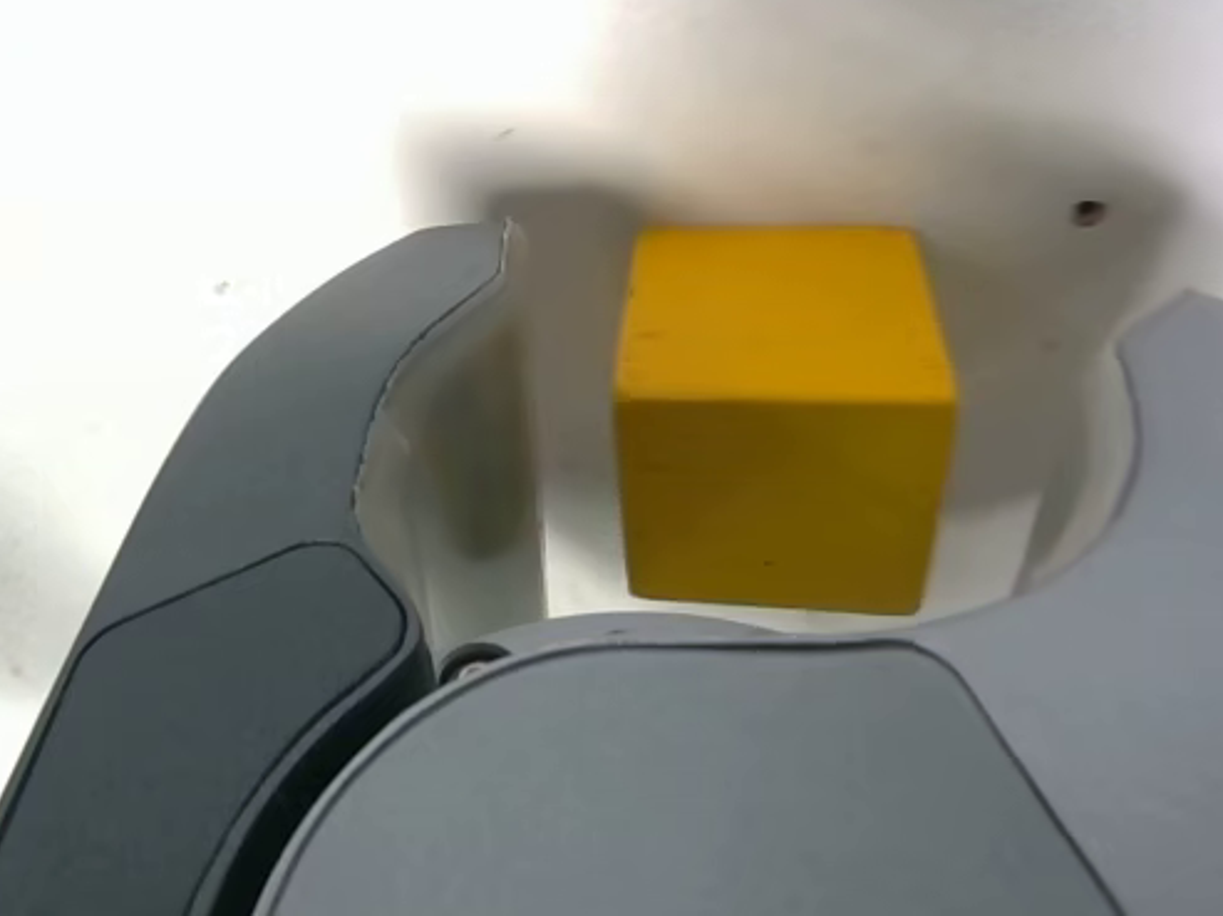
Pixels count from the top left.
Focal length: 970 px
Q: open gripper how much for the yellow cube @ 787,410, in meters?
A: 0.04 meters
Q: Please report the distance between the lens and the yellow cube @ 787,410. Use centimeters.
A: 11 centimeters
